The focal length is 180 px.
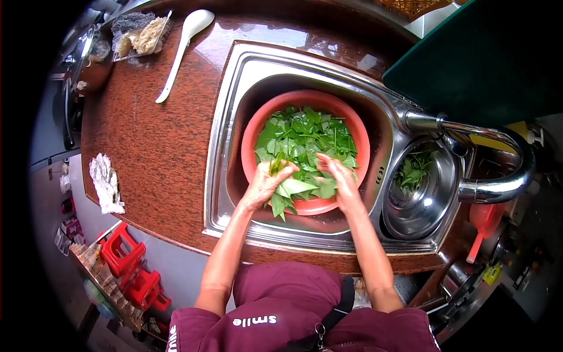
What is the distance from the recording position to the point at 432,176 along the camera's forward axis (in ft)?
1.69

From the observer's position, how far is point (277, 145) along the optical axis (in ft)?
1.57

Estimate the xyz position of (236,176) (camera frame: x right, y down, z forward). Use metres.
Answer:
(-0.169, -0.003, 0.433)

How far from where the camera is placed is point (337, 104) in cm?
44.0

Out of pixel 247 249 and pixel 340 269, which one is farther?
pixel 340 269

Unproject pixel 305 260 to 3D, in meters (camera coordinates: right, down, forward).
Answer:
(0.002, 0.205, 0.415)

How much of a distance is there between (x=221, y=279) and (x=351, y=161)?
17.09 inches

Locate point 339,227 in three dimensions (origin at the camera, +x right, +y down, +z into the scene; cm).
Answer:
(9.4, 13.4, 46.8)

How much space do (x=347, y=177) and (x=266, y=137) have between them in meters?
0.24

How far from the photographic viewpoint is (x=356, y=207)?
1.184ft

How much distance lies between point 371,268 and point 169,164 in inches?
19.35

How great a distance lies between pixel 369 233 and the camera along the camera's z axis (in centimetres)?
35.1

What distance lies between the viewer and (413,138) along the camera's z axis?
0.38m

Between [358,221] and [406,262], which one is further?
[406,262]

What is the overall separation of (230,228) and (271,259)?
149 mm

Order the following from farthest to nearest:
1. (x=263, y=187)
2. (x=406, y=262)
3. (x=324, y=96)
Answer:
(x=406, y=262) → (x=324, y=96) → (x=263, y=187)

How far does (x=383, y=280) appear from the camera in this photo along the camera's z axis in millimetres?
310

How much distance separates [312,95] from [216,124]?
9.74 inches

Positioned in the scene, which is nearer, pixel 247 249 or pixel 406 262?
pixel 247 249

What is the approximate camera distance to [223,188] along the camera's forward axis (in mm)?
372

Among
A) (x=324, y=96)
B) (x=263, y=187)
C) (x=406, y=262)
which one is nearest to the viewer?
(x=263, y=187)

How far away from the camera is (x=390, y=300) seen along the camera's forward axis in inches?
10.22

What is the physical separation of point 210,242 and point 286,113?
0.38 m
